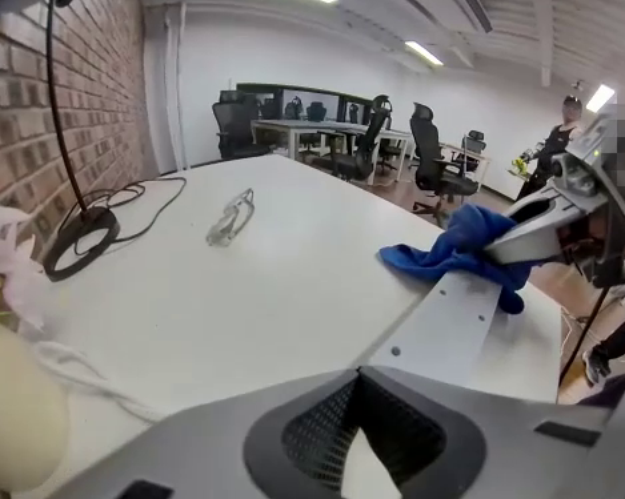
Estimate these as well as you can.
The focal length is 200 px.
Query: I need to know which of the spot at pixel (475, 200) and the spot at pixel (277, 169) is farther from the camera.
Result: spot at pixel (475, 200)
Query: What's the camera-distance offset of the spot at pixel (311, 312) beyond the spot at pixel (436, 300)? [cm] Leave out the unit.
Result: 3.2
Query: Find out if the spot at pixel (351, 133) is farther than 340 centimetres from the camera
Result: No.
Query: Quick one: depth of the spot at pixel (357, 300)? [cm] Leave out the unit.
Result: 17.5
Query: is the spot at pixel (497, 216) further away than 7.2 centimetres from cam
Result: Yes.
